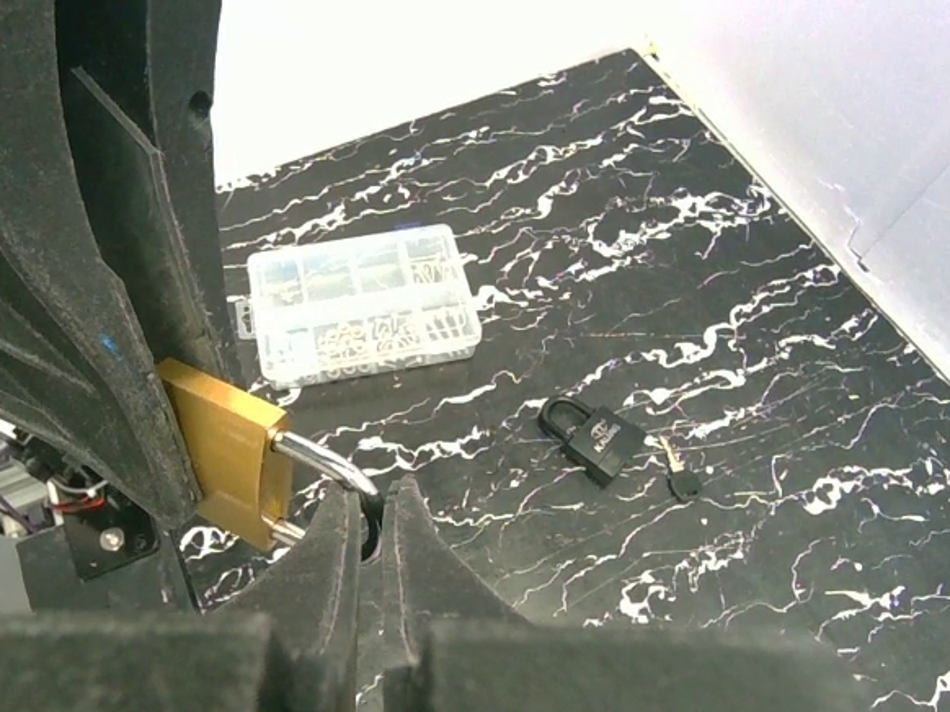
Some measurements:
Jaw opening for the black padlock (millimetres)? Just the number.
54
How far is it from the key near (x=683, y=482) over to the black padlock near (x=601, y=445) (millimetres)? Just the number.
82
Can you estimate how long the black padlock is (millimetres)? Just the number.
85
